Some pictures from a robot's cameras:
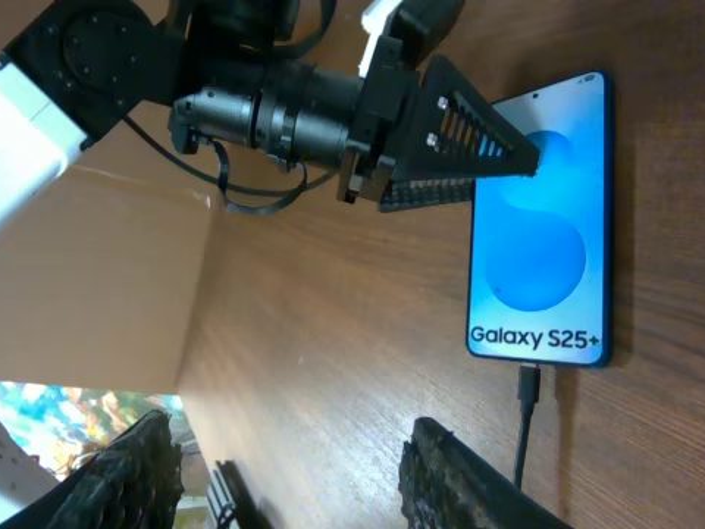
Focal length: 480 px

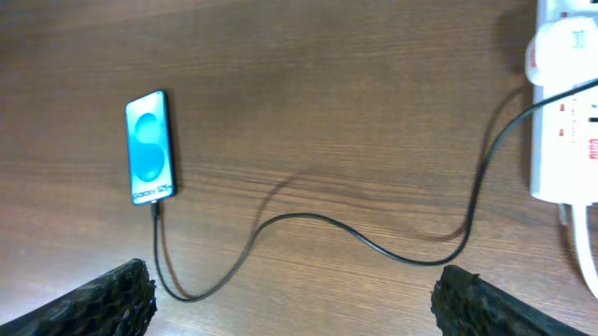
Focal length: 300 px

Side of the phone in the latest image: left.
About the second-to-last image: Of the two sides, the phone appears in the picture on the right.
